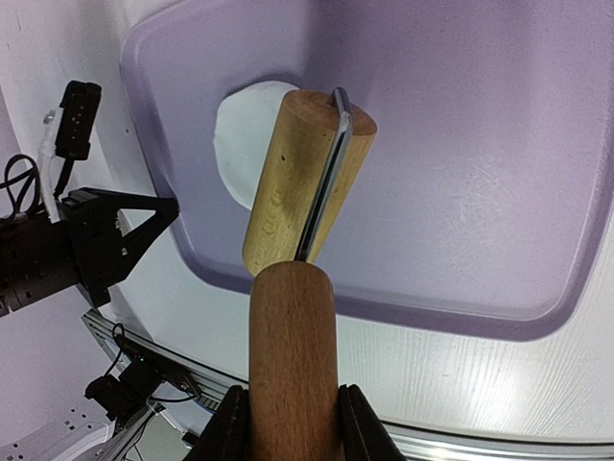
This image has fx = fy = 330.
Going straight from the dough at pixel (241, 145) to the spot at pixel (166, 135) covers 7.1 cm.
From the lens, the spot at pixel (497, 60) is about 11.8 cm away.
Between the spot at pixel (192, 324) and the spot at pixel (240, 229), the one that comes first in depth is the spot at pixel (240, 229).
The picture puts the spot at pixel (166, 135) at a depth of 23.2 cm.
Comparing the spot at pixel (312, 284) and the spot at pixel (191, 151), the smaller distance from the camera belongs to the spot at pixel (312, 284).
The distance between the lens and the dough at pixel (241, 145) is 20.7 cm.
